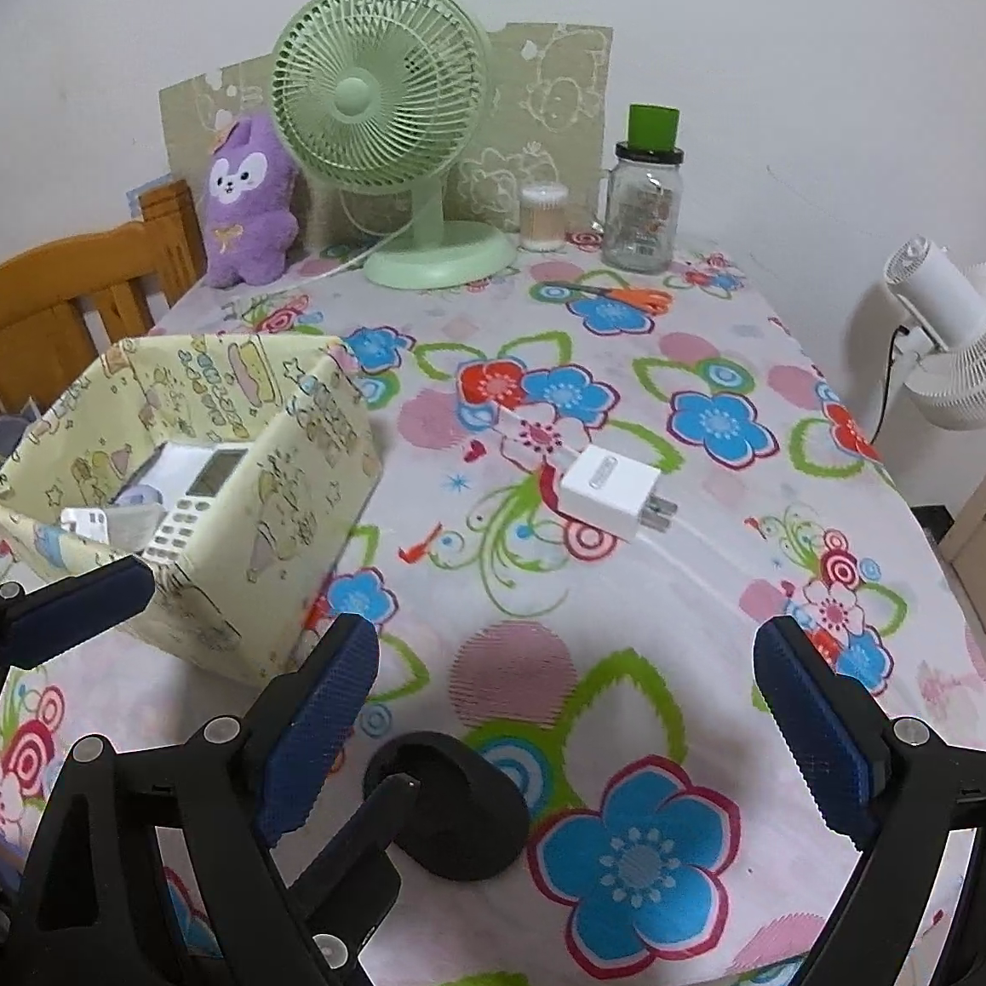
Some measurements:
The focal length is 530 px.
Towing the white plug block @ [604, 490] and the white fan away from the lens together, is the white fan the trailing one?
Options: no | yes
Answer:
no
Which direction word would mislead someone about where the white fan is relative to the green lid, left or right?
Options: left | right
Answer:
left
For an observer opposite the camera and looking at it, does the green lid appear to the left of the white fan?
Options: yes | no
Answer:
no
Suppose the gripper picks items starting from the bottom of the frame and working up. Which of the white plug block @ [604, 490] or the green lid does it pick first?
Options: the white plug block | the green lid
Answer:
the white plug block
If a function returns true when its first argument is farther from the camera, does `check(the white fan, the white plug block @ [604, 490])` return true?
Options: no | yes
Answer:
yes
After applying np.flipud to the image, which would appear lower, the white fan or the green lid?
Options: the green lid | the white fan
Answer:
the green lid
